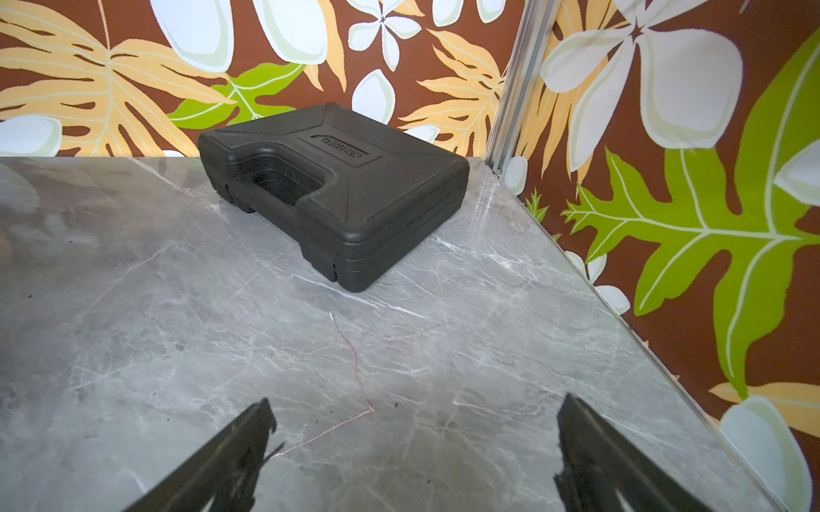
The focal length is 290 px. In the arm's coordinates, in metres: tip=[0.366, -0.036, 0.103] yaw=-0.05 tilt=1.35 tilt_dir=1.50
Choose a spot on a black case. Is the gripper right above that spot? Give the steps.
Black case: pixel (357, 187)
Going straight down, the gripper lands at: (392, 498)
Error right in the picture ~ -0.043 m
Error up in the picture ~ 0.184 m
Picture right, in the arm's axes = (cos(yaw), sin(yaw)) = (cos(-0.05), sin(-0.05)) = (0.999, -0.050)
Picture up, in the arm's axes = (-sin(yaw), cos(yaw)) = (0.050, 0.999)
Move = error right * picture right + error up * picture up = -0.043 * (0.999, -0.050) + 0.184 * (0.050, 0.999) = (-0.034, 0.186) m
Target = tip + move = (0.366, -0.036) + (-0.034, 0.186) = (0.332, 0.150) m
Distance to move = sqrt((-0.034)**2 + 0.186**2) = 0.189 m
Lined up (within 0.02 m)? 0.189 >= 0.02, so no
